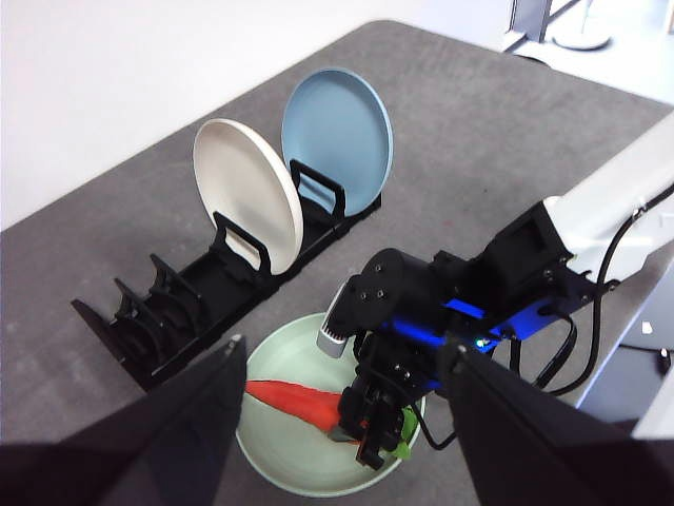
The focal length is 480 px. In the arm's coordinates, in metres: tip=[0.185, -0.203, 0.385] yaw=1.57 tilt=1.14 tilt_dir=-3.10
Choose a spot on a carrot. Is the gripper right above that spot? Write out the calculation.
Carrot: at (296, 396)
Spot straight below the gripper: below the image
Offset right in the image ≈ -0.085 m
Offset up in the image ≈ 0.177 m
Image right, in the arm's axes = (cos(yaw), sin(yaw)) = (cos(1.57), sin(1.57)) = (0.001, 1.000)
Image up, in the arm's axes = (-sin(yaw), cos(yaw)) = (-1.000, 0.001)
Move = offset right * image right + offset up * image up = -0.085 * (0.001, 1.000) + 0.177 * (-1.000, 0.001) = (-0.177, -0.085) m
New position = tip + move = (0.185, -0.203) + (-0.177, -0.085) = (0.008, -0.288) m
Distance to move = sqrt((-0.177)^2 + (-0.085)^2) = 0.196 m
Lined up (within 0.02 m)? 0.196 >= 0.02, so no
